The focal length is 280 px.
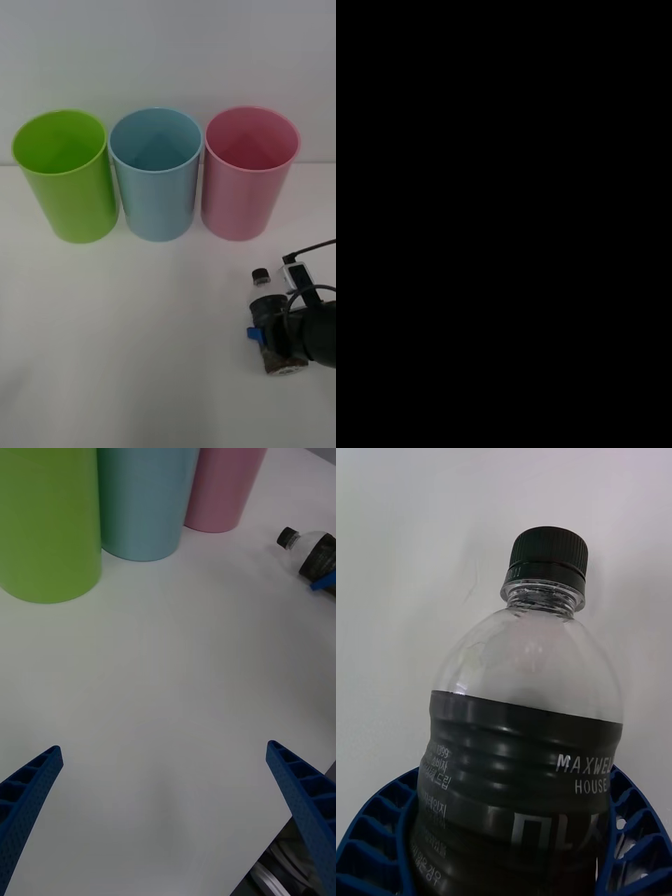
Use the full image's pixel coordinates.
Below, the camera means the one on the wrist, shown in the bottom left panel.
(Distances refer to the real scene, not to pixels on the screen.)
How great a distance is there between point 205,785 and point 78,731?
0.15 m

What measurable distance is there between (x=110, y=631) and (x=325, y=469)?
30.15 inches

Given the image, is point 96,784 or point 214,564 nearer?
point 96,784

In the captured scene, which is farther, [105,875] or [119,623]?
[119,623]

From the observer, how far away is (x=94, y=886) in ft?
0.77

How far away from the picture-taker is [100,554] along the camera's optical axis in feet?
1.23

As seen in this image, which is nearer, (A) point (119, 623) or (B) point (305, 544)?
(A) point (119, 623)

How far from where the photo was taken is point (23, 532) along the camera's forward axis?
266mm

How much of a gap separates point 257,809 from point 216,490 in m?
0.46

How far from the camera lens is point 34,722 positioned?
284mm

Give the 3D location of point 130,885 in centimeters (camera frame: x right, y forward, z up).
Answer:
(-3.1, 24.0, -18.7)

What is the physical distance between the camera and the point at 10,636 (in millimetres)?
327

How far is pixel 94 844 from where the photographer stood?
0.813 ft

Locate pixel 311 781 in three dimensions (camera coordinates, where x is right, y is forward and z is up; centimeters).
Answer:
(6.1, 11.6, -4.6)

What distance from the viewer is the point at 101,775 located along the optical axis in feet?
0.90

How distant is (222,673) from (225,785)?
0.14 metres

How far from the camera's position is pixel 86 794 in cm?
26.5

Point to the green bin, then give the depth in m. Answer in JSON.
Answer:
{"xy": [45, 525], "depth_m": 0.267}
